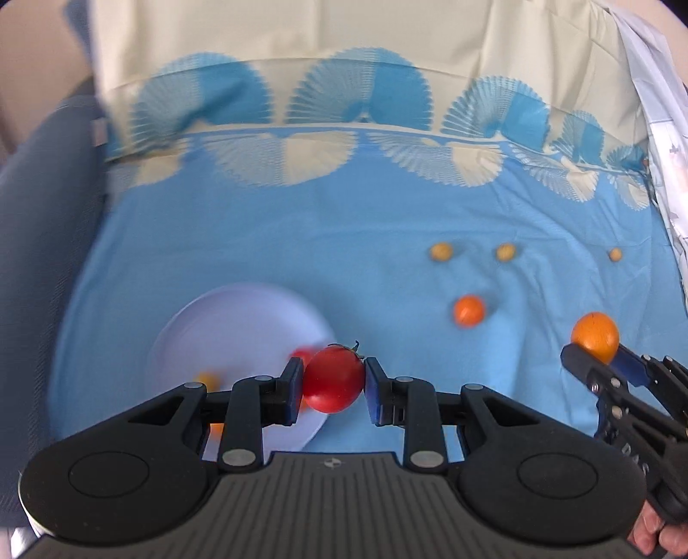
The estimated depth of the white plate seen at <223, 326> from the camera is 34 centimetres.
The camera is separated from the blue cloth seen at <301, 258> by 40 centimetres.
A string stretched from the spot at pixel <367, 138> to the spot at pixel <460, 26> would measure 29 centimetres.
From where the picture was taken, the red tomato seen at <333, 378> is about 13 centimetres away.
